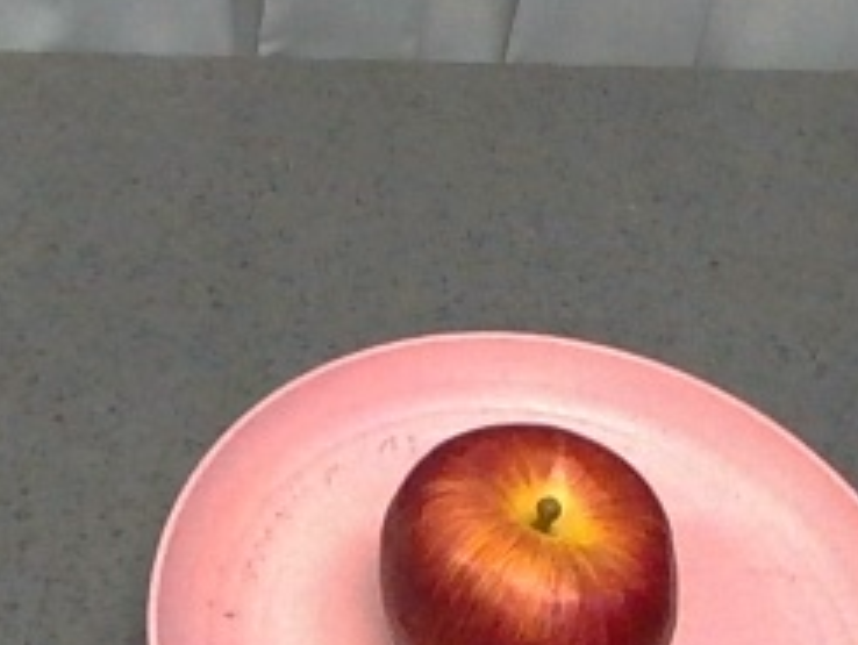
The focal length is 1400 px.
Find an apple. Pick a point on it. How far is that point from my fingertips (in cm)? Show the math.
Where the fingertips would meet: at (466, 409), depth ≈ 10.2 cm
Apple: at (524, 563), depth ≈ 35.4 cm
Ahead = object depth − fingertip depth = 35.4 − 10.2 = 25.2 cm
Right of the fingertips ≈ 4.0 cm
Down from the fingertips ≈ 8.5 cm
Total distance = √(ahead² + right² + down²) = √(25.2² + 4.0² + 8.5²) = 26.9 cm
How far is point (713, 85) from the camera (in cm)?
70.7
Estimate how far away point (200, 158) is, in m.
0.62
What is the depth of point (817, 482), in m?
0.45
